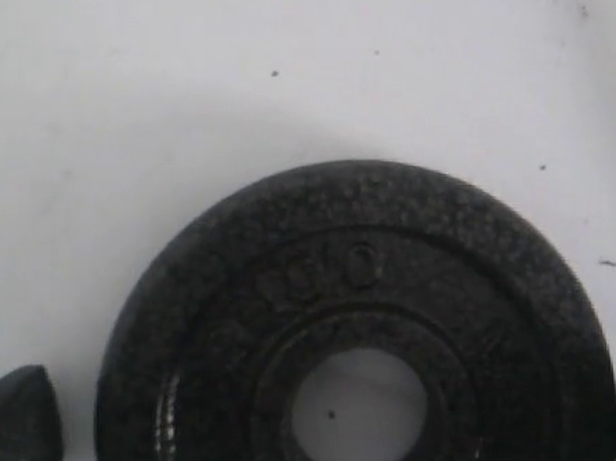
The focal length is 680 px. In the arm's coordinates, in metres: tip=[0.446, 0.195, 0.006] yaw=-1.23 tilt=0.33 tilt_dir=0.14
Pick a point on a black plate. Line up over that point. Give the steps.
Black plate: pixel (351, 264)
Where the gripper would land: (341, 407)
Error right in the image: about -0.001 m
Error up in the image: about 0.028 m
Image right, in the arm's axes = (cos(yaw), sin(yaw)) = (cos(-1.23), sin(-1.23)) = (0.334, -0.942)
Image up, in the arm's axes = (-sin(yaw), cos(yaw)) = (0.942, 0.334)
Move = error right * image right + error up * image up = -0.001 * (0.334, -0.942) + 0.028 * (0.942, 0.334) = (0.026, 0.010) m
New position = tip + move = (0.446, 0.195) + (0.026, 0.010) = (0.472, 0.205) m
Length of the move = sqrt(0.026^2 + 0.010^2) = 0.028 m
Lined up before the move (within 0.02 m)? 0.028 >= 0.02, so no
